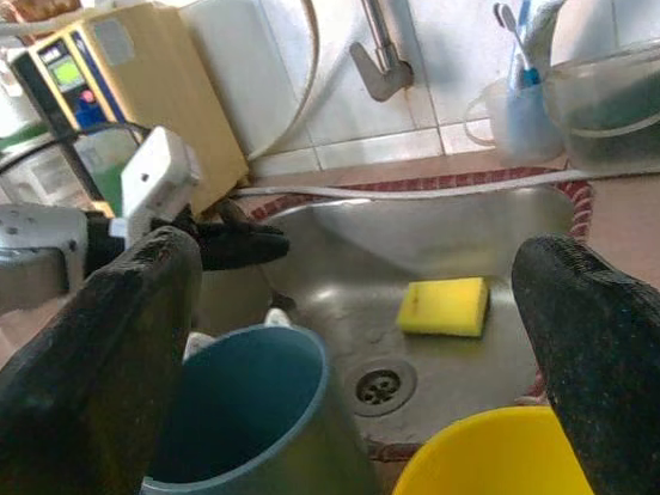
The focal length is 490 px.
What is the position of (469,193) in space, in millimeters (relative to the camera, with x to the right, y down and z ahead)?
(146, -57, 502)

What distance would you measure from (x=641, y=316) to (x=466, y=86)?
527mm

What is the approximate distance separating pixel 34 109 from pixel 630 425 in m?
0.93

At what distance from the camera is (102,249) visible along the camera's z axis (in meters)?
0.31

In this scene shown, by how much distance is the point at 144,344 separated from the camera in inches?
2.80

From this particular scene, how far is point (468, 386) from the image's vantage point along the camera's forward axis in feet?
1.61

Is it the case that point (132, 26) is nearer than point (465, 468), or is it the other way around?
point (465, 468)

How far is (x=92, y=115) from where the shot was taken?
24.49 inches

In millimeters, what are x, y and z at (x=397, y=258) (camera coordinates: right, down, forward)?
(86, 14, 611)

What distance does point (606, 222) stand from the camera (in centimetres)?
36.8

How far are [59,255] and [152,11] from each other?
0.45 m

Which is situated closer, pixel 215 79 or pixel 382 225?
pixel 382 225

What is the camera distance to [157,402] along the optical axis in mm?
76

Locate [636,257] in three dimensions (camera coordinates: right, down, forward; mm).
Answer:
(205, 7, 322)

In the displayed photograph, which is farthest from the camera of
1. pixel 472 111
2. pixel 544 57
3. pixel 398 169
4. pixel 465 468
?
pixel 398 169

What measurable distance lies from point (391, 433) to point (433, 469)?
0.34 meters

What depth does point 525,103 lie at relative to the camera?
0.46 metres

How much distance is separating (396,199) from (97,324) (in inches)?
20.13

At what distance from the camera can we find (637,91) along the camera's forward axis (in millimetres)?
367

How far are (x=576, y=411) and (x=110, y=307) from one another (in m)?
0.07

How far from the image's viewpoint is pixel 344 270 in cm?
66.7

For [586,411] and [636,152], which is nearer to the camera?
[586,411]

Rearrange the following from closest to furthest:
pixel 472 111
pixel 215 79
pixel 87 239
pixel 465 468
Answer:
pixel 465 468
pixel 87 239
pixel 472 111
pixel 215 79
